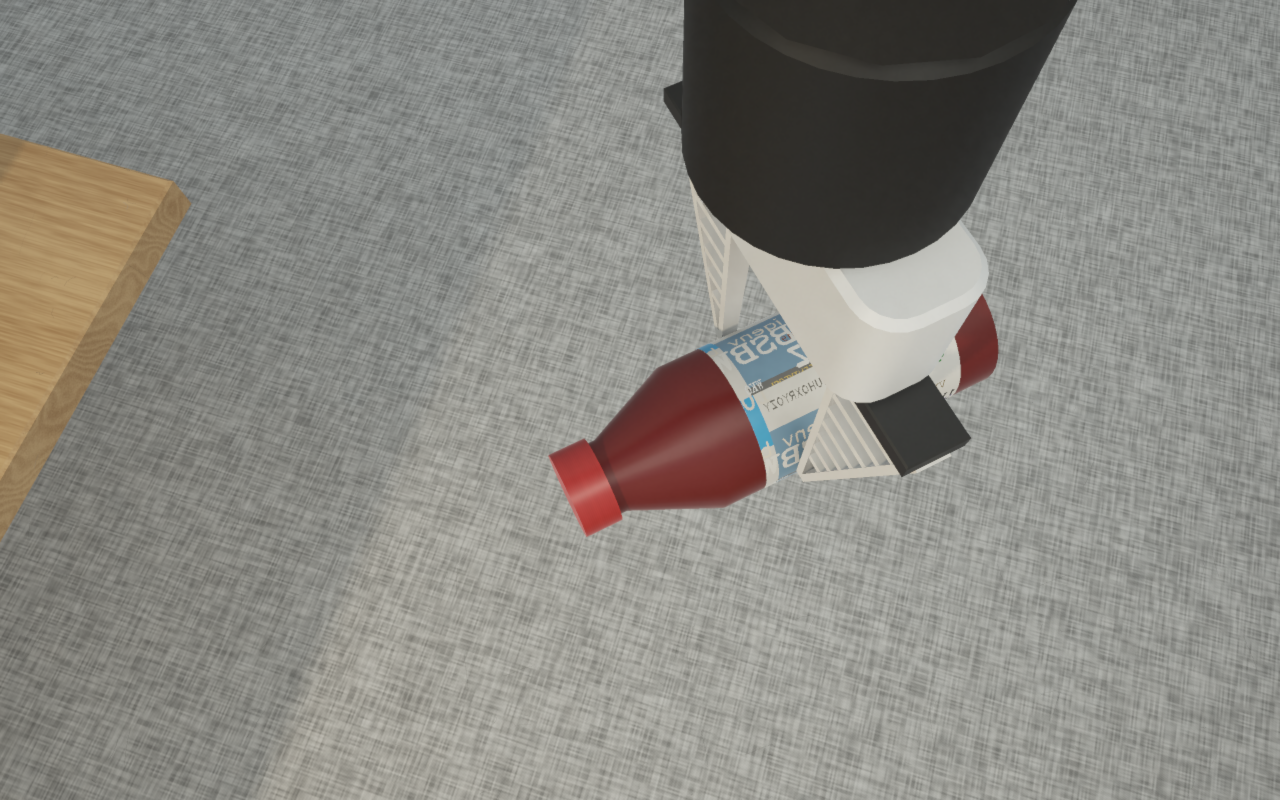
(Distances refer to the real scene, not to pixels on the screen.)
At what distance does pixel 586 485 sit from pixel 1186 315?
47.19 inches

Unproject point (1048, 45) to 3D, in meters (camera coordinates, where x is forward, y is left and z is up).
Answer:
(0.141, -0.061, 0.053)

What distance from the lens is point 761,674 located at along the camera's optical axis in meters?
1.077

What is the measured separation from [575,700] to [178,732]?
0.445 metres

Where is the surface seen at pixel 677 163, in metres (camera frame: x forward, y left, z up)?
(1.331, -0.053, 0.333)

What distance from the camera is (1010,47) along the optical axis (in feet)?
0.439

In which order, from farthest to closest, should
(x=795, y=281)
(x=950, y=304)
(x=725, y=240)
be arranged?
1. (x=725, y=240)
2. (x=795, y=281)
3. (x=950, y=304)

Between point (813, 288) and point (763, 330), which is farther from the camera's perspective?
point (763, 330)

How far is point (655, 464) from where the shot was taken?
0.299 meters

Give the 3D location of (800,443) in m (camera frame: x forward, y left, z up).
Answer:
(0.303, -0.051, -0.014)

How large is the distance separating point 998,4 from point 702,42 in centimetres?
4.7

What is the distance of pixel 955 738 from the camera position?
1.050 metres

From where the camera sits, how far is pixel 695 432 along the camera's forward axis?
0.966 ft

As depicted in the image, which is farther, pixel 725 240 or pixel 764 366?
pixel 764 366

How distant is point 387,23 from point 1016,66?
1.457 m

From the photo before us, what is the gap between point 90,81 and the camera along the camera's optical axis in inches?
54.79

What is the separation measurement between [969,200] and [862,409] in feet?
0.190

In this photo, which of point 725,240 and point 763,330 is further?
point 763,330

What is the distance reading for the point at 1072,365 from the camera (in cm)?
121.3

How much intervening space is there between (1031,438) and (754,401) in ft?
3.251

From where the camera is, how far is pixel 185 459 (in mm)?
1176

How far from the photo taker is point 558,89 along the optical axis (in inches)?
54.32

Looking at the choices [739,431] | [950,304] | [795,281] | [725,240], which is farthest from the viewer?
[739,431]
